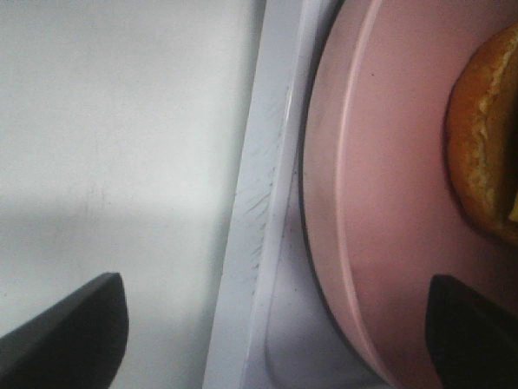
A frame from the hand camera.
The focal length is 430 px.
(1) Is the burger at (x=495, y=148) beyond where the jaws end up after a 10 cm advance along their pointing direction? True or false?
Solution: false
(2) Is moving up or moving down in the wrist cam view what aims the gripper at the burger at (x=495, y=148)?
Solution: Go up to aim at the burger at (x=495, y=148).
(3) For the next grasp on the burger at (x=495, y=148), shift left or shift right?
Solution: Right, judging by the image.
